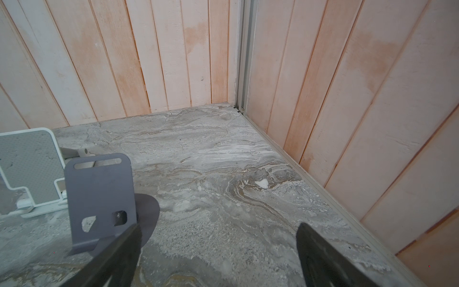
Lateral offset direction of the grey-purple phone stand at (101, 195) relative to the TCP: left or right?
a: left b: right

a

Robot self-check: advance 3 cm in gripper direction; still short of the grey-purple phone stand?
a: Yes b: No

a

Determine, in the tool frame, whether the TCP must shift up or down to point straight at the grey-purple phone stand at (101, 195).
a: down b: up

a

